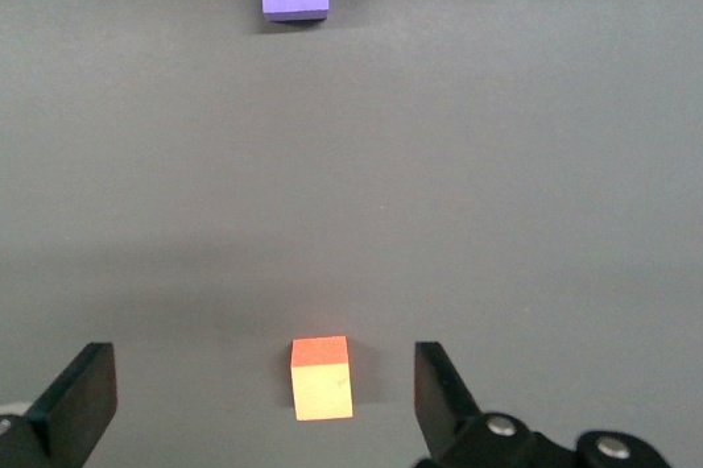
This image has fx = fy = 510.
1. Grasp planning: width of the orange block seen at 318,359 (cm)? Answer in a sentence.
In reality, the orange block seen at 318,359 is 5.9cm wide.
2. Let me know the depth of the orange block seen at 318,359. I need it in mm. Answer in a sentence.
The orange block seen at 318,359 appears at a camera distance of 544mm.
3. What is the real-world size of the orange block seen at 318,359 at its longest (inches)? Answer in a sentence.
The span of the orange block seen at 318,359 along its longest direction is 3.3in.
